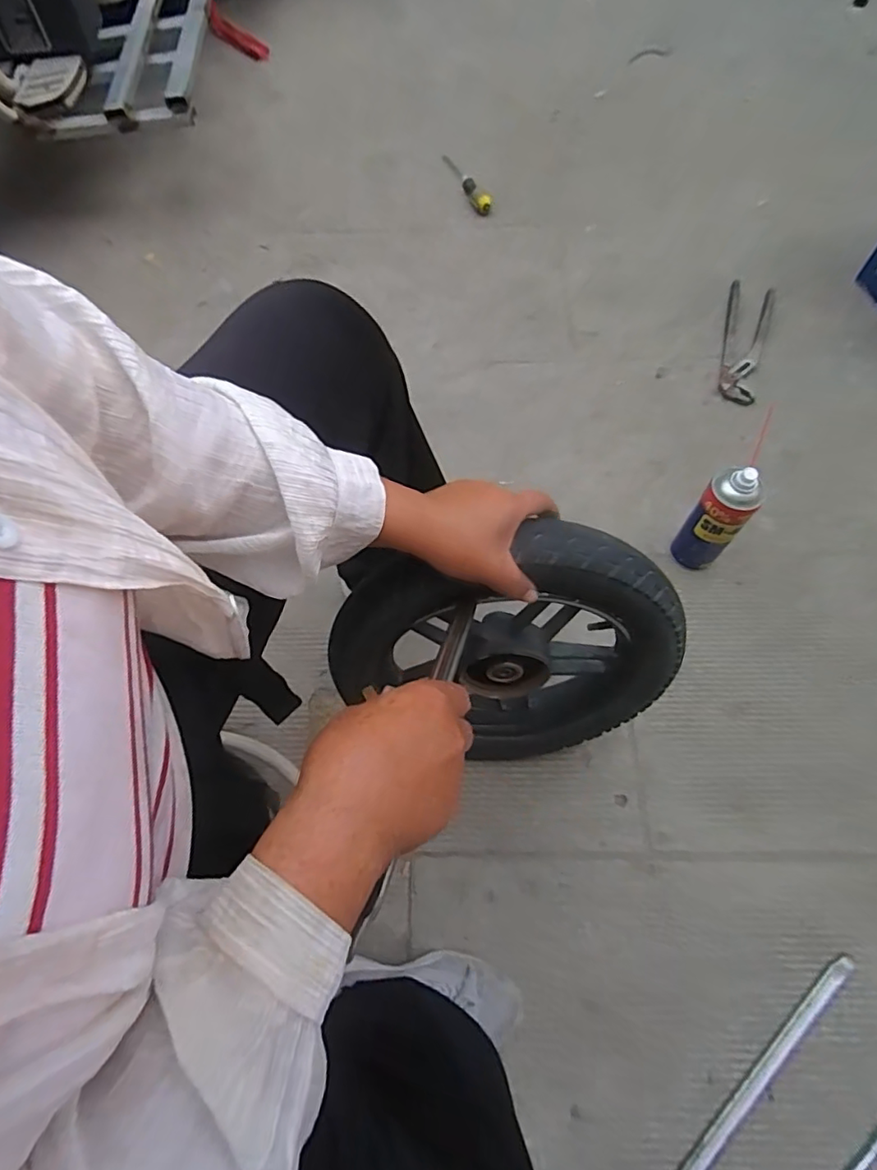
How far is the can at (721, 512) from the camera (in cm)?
75.1
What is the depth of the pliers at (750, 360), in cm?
101.1
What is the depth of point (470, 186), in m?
1.23
